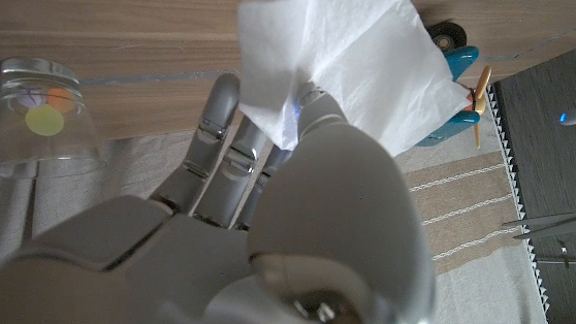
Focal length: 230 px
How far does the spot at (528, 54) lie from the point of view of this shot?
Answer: The depth is 61.8 cm.
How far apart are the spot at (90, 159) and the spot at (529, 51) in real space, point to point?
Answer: I'd say 90.7 cm.
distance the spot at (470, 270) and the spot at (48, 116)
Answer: It's about 110.6 cm.
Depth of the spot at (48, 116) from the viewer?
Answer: 24.0 cm.
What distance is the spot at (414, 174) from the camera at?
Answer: Its depth is about 78.9 cm.
